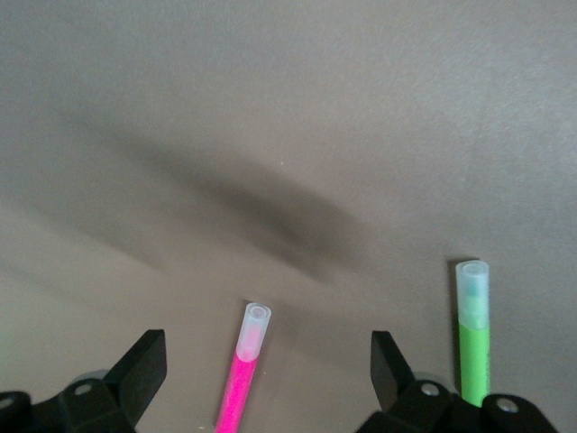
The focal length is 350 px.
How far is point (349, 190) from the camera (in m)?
0.174
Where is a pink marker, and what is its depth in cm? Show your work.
Position in the image: (244, 373)
Opposite edges: (231, 366), (255, 372)
Apparent span = sqrt((255 - 231)^2 + (372 - 366)^2) = 25 px
True span ≈ 1.6 cm
Distance = focal length * true span / apparent span = 350 * 1.6 / 25 = 22.4 cm
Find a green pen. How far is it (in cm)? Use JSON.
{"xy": [473, 338], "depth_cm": 18.9}
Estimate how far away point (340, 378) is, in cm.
22.6
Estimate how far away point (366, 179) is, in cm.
17.0
